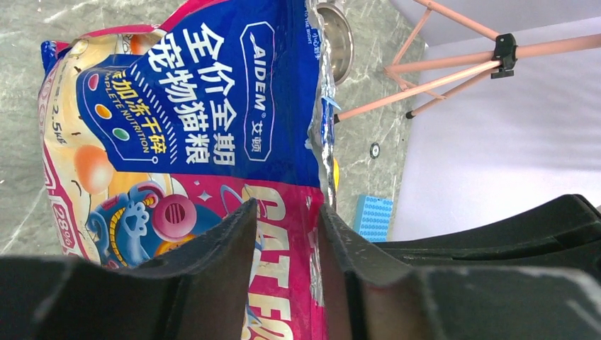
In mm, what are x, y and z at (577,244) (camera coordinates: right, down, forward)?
(118, 31, 129)

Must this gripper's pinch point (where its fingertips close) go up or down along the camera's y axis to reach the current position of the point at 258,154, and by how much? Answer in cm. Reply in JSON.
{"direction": "up", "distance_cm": 2.8}

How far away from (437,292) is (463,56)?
0.628m

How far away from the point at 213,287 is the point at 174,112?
0.150 metres

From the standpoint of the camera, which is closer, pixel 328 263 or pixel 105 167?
pixel 328 263

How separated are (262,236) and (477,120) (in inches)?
30.85

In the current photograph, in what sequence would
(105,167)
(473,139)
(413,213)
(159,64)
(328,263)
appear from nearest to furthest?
(328,263) < (159,64) < (105,167) < (473,139) < (413,213)

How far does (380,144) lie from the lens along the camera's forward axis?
757mm

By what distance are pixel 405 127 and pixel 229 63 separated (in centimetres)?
73.8

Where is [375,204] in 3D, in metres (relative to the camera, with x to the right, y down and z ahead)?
(0.185, 0.079, 0.743)

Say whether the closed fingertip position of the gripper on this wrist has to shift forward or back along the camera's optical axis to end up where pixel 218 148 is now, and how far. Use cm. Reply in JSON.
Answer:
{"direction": "forward", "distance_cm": 4.6}

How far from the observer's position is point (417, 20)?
30.93 inches

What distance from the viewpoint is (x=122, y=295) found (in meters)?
0.043

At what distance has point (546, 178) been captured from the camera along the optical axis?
2.210ft

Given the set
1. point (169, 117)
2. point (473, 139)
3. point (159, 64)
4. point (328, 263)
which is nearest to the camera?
point (328, 263)

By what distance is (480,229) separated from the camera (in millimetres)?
154

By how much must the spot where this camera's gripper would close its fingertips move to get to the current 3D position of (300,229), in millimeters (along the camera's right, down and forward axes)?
(6, 14, 19)

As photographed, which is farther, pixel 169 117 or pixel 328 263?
pixel 169 117

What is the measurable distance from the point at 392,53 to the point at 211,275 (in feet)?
2.579

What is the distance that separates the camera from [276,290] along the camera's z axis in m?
0.182

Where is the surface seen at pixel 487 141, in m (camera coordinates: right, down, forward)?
(0.471, -0.077, 0.760)

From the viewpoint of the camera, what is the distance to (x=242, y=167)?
0.611ft

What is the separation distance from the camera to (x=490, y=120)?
0.763 meters

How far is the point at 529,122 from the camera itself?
0.707 m

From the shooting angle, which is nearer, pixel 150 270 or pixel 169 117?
pixel 150 270

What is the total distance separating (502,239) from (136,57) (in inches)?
8.85

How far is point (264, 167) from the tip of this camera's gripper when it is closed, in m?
0.036
